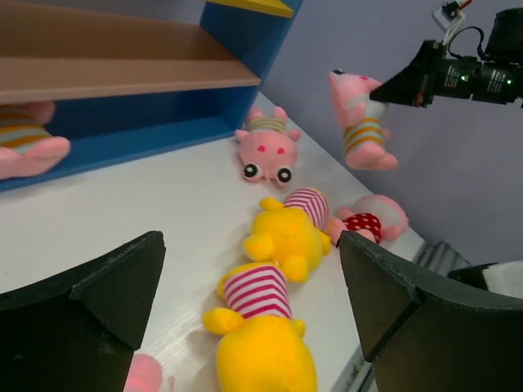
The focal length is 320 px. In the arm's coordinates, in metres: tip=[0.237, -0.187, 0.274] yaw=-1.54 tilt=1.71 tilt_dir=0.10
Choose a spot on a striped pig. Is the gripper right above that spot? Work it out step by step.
Striped pig: at (360, 114)
Going straight down, the gripper lands at: (155, 376)
Gap right in the picture ≈ 0.211 m
Gap up in the picture ≈ 0.393 m
Picture right, in the arm's axes = (cos(yaw), sin(yaw)) = (cos(-1.54), sin(-1.54)) = (0.031, -1.000)
Picture up, in the arm's axes = (-sin(yaw), cos(yaw)) = (1.000, 0.031)
Move = gap right · picture right + gap up · picture up = 0.211 · (0.031, -1.000) + 0.393 · (1.000, 0.031) = (0.400, -0.199) m
New position = tip + move = (0.237, -0.187) + (0.400, -0.199) = (0.637, -0.386) m
Distance to move = √(0.400² + (-0.199)²) = 0.447 m
Lined up (within 0.02 m)? 0.447 ≥ 0.02, so no
